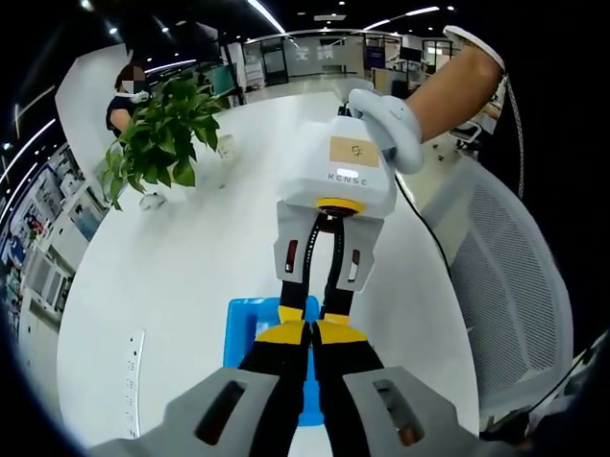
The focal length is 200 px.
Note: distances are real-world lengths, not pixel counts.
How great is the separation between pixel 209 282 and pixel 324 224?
277 millimetres

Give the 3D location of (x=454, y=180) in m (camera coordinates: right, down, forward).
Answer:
(0.281, -0.092, 0.297)

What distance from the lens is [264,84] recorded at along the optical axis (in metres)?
4.79

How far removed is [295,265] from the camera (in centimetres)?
16.0

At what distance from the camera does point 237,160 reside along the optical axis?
637mm

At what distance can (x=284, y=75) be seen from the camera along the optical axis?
4.63 m

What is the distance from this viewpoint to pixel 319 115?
2.848ft

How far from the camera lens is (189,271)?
35.7 cm

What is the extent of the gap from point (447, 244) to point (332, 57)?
613.0 cm

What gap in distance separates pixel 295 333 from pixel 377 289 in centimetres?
23.4

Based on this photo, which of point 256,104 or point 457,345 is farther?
point 256,104

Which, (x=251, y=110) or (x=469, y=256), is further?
(x=251, y=110)

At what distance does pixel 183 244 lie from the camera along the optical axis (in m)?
0.41

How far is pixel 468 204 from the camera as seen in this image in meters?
0.28

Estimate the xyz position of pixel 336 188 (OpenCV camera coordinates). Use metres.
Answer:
(0.015, -0.019, 0.095)

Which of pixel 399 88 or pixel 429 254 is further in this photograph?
pixel 399 88

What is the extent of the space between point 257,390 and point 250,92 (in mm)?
6176
